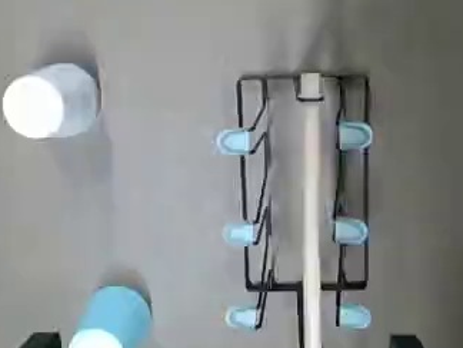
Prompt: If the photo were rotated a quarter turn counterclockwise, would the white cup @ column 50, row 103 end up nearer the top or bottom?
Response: bottom

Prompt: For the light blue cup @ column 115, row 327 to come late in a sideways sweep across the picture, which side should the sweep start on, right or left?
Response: right

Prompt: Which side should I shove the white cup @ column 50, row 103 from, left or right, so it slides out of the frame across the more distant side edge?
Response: left

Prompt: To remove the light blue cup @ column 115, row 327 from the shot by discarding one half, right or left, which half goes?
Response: left

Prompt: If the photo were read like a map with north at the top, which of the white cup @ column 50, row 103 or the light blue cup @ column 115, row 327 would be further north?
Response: the white cup

